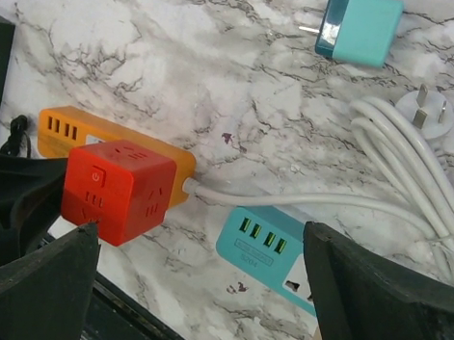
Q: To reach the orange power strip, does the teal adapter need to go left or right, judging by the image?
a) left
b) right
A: a)
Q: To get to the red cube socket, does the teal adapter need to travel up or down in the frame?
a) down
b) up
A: a)
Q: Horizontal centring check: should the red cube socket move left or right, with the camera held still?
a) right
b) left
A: a)
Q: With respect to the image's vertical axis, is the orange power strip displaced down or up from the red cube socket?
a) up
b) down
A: a)
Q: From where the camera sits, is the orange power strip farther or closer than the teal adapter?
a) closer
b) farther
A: b)
